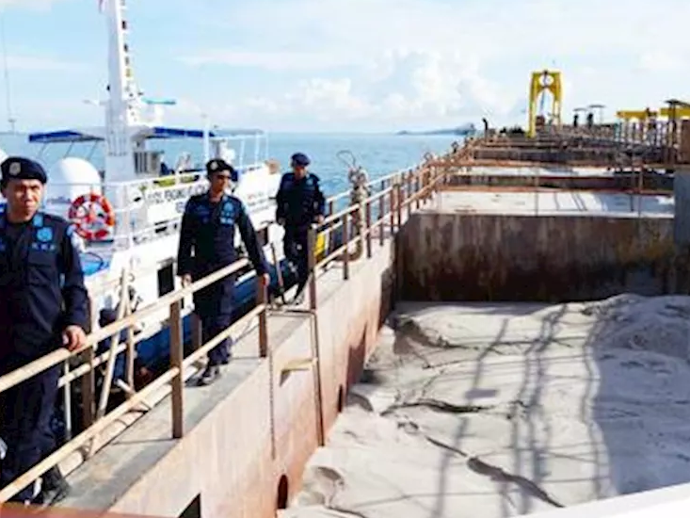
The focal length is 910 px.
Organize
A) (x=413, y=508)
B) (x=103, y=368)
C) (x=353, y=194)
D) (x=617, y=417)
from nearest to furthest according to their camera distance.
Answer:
1. (x=103, y=368)
2. (x=413, y=508)
3. (x=617, y=417)
4. (x=353, y=194)

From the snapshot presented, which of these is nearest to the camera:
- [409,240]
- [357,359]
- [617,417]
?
[617,417]

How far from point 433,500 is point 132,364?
2880 mm

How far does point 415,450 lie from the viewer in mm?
8363

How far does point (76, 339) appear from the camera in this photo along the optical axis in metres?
4.03

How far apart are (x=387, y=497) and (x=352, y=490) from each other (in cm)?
39

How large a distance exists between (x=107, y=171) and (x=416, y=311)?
36.9 feet

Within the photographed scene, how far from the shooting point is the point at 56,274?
4.08 metres

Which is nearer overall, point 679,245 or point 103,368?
point 103,368

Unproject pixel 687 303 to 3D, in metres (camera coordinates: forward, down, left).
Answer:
(12.38, 0.62, -4.75)

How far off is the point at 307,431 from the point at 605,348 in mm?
5072

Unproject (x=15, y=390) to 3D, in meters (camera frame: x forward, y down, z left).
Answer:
(4.03, 0.57, 1.43)

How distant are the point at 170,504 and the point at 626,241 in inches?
465

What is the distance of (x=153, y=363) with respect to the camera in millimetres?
11780

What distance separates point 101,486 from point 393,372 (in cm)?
714

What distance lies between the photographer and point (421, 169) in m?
22.3

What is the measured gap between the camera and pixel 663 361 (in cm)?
1078

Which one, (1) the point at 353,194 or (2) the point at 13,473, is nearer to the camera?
(2) the point at 13,473

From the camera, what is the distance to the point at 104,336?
167 inches

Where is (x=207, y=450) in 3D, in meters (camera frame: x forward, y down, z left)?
(5.44, 1.14, 0.81)

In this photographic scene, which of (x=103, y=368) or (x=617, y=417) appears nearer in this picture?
(x=103, y=368)

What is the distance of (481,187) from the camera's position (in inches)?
921

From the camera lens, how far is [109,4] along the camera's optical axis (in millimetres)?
21979
